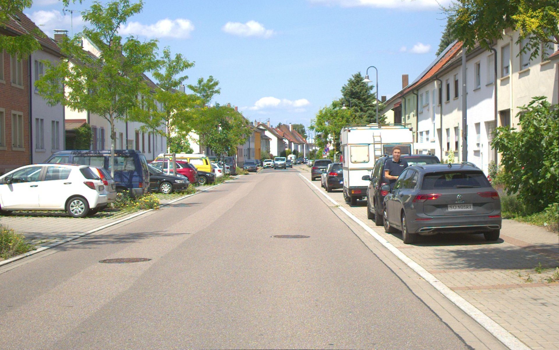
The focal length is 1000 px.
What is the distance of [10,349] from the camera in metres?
8.14

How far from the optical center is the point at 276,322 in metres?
9.76

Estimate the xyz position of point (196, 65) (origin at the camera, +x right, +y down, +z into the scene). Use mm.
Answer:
(-4010, -5198, 49425)

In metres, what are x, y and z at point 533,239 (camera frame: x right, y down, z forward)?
(5.09, 1.34, 19.87)

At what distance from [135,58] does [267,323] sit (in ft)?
80.2

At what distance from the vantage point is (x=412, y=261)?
16.0m

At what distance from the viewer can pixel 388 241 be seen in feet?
65.8

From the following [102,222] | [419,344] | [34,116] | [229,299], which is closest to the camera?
[419,344]

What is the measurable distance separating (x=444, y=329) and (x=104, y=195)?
1968 cm

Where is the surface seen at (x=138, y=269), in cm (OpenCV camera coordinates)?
(-203, 142, 1456)

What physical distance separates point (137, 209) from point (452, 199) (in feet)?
57.3

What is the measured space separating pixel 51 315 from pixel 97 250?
814cm

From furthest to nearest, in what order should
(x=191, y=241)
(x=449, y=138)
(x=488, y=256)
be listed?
1. (x=449, y=138)
2. (x=191, y=241)
3. (x=488, y=256)

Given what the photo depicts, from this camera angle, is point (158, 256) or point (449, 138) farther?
point (449, 138)

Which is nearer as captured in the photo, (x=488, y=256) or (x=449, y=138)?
(x=488, y=256)

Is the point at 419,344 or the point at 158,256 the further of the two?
the point at 158,256

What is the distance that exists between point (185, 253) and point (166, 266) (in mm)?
2263

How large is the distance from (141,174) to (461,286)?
76.6 ft

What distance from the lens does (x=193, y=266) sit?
15002 mm

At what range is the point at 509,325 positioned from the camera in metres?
9.48

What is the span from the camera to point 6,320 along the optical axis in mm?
9776

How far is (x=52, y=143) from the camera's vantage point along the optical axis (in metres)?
51.6

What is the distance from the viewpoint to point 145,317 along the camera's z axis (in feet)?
32.4
